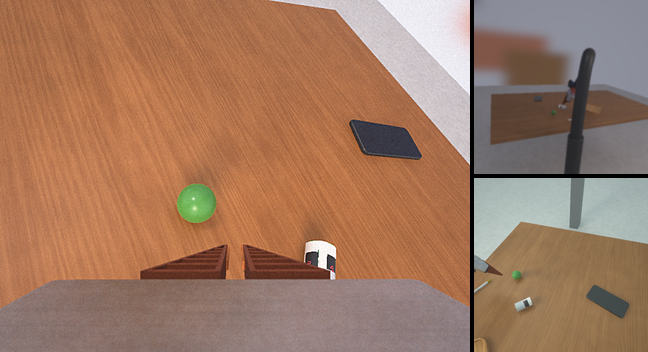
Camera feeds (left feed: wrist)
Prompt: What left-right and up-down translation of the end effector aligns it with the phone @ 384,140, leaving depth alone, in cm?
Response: right: 27.7, up: 12.0

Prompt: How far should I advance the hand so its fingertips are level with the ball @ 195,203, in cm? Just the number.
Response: 6.1

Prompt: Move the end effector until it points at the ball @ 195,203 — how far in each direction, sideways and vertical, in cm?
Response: left: 3.6, up: 2.5

